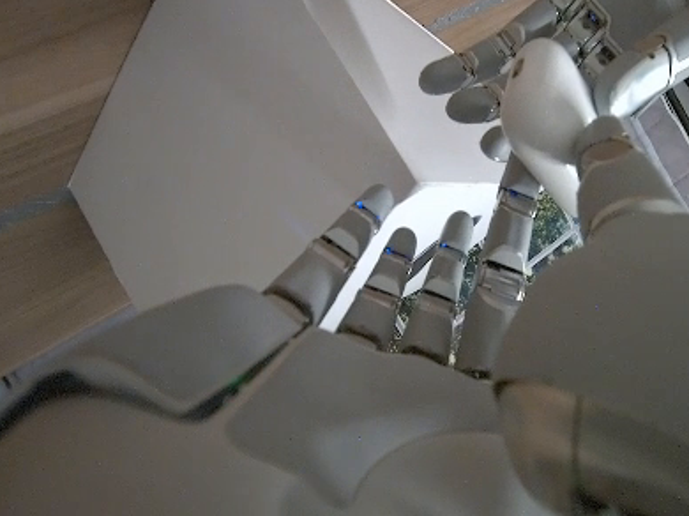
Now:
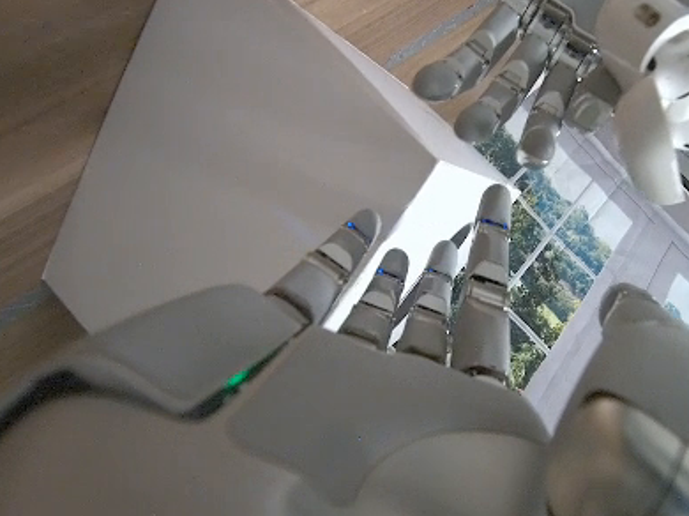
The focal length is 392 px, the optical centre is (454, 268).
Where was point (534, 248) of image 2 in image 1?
[554, 239]
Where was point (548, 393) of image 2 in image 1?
hidden
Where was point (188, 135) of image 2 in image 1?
[202, 83]
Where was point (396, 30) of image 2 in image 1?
out of view
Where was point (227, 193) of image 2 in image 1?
[230, 150]
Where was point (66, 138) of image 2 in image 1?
[93, 59]
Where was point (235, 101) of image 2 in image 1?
[248, 61]
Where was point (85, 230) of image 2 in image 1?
[107, 148]
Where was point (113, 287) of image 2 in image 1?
[126, 208]
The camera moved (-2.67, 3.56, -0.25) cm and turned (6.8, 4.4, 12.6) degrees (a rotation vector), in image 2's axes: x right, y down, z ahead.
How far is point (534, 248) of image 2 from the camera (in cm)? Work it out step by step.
Same point in image 1: (554, 239)
Lens distortion: small
With the camera's turn undone = (554, 239) rotated by (-6.8, -4.4, -12.6) degrees = (519, 268)
Parallax in y = 268 − 248 = 20 px
Pixels from centre = 268 − 268 = 0 px
Depth = (focal length × move down − pixels from centre × move ahead) / parallax = (392 × 3.56 − 0 × (-0.25)) / 20 = (1395.52 − 0) / 20 = 1395.52 / 20 = 69.8 cm
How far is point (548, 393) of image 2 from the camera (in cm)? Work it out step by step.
Same point in image 1: hidden, so can't triangulate
Depth by eye ≈ 66.8 cm
